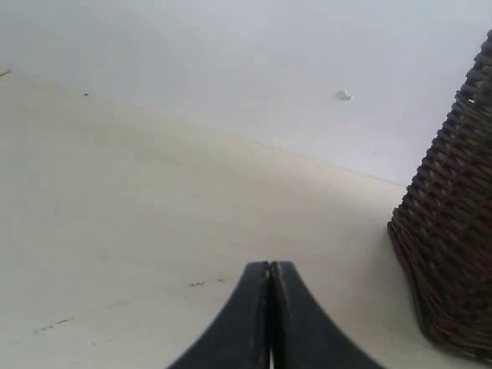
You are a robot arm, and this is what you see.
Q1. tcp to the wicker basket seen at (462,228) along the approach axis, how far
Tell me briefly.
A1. About 24.1 cm.

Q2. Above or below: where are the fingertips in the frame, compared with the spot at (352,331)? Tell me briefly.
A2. The fingertips appear above the spot at (352,331) in the frame.

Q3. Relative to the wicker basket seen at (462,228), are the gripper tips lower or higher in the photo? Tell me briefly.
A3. The gripper tips are lower in the photo.

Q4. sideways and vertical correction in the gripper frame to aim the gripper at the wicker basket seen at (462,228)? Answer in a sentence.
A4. Go 17.8 cm right and 10.1 cm down.

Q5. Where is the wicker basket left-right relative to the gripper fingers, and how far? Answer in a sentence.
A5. It's 17.8 cm right.

